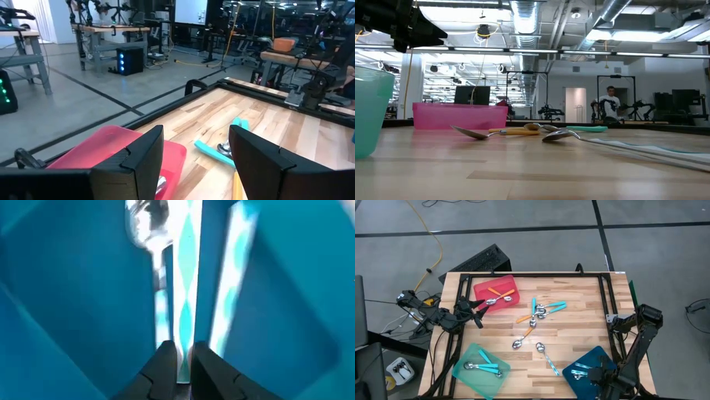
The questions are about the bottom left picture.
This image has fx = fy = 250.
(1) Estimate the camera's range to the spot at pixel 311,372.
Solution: 20.6 cm.
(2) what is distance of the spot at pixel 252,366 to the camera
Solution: 19.8 cm.
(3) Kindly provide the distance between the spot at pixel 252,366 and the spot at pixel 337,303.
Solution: 7.4 cm.
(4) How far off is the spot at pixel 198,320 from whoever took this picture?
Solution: 18.8 cm.
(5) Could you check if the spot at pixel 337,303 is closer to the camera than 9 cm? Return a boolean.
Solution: False
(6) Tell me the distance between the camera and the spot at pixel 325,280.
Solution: 17.8 cm.
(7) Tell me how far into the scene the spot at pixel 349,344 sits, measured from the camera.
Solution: 20.1 cm.
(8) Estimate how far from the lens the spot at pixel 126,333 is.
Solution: 17.9 cm.
